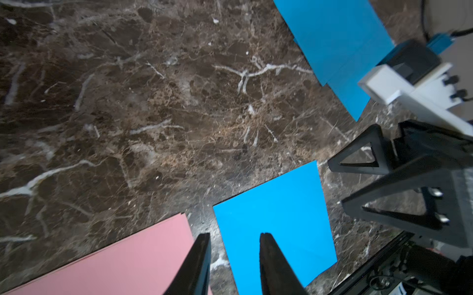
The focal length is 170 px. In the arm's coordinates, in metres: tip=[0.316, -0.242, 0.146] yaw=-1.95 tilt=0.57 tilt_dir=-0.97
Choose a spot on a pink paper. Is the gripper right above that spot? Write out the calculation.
Pink paper: pixel (135, 266)
Spot straight below the gripper: (200, 187)
Offset right in the image: about -0.078 m
Offset up in the image: about -0.085 m
Image right, in the arm's axes = (cos(yaw), sin(yaw)) = (cos(-1.95), sin(-1.95)) = (-0.370, -0.929)
Image up, in the arm's axes = (-sin(yaw), cos(yaw)) = (0.929, -0.370)
Move = offset right * image right + offset up * image up = -0.078 * (-0.370, -0.929) + (-0.085) * (0.929, -0.370) = (-0.050, 0.104) m
Target = tip + move = (0.316, -0.242) + (-0.050, 0.104) = (0.266, -0.138) m
Distance to move = sqrt((-0.050)^2 + 0.104^2) = 0.115 m
Lined up (within 0.02 m)? 0.115 >= 0.02, so no
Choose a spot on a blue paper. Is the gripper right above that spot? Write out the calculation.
Blue paper: pixel (281, 208)
Spot straight below the gripper: (200, 187)
Offset right in the image: about 0.129 m
Offset up in the image: about -0.042 m
Image right, in the arm's axes = (cos(yaw), sin(yaw)) = (cos(-1.95), sin(-1.95)) = (-0.370, -0.929)
Image up, in the arm's axes = (-sin(yaw), cos(yaw)) = (0.929, -0.370)
Move = offset right * image right + offset up * image up = 0.129 * (-0.370, -0.929) + (-0.042) * (0.929, -0.370) = (-0.087, -0.104) m
Target = tip + move = (0.316, -0.242) + (-0.087, -0.104) = (0.229, -0.346) m
Distance to move = sqrt((-0.087)^2 + (-0.104)^2) = 0.136 m
Lined up (within 0.02 m)? 0.136 >= 0.02, so no
